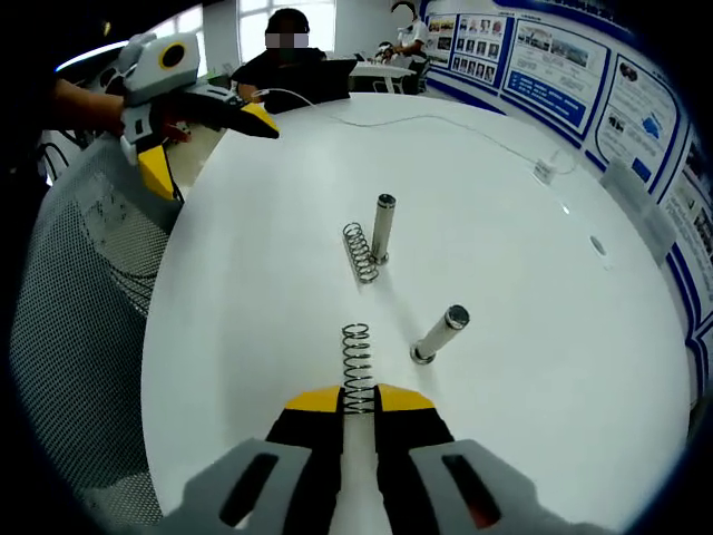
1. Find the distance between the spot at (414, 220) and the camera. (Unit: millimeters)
The spot at (414, 220) sits about 218 millimeters away.
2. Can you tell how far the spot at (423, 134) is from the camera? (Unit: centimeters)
36.2 centimeters.
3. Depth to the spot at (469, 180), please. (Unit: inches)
It's roughly 10.9 inches from the lens.
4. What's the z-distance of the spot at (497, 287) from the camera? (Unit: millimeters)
Somewhere near 179 millimeters.
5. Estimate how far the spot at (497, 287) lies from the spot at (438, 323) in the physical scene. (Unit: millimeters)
It comes to 107 millimeters.
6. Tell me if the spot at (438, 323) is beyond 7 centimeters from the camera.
Yes
